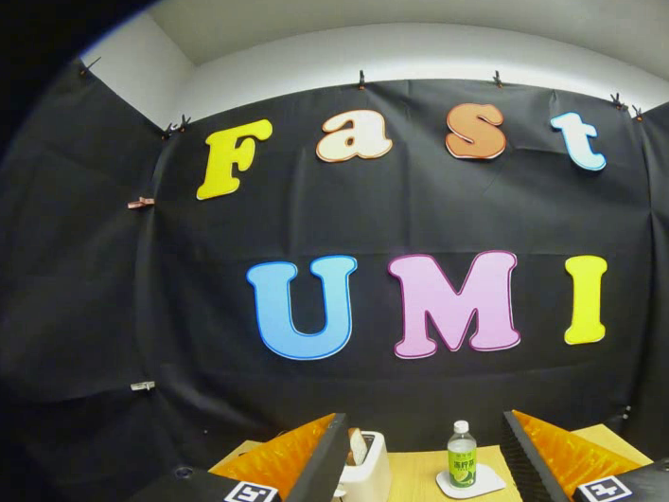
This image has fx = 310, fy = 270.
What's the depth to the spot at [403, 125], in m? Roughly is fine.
approx. 0.94m

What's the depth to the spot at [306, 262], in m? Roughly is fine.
approx. 0.92m

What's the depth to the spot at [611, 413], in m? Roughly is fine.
approx. 0.56m

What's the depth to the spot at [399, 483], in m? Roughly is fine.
approx. 0.53m

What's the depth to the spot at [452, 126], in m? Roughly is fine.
approx. 0.90m

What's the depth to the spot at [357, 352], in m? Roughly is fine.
approx. 0.83m

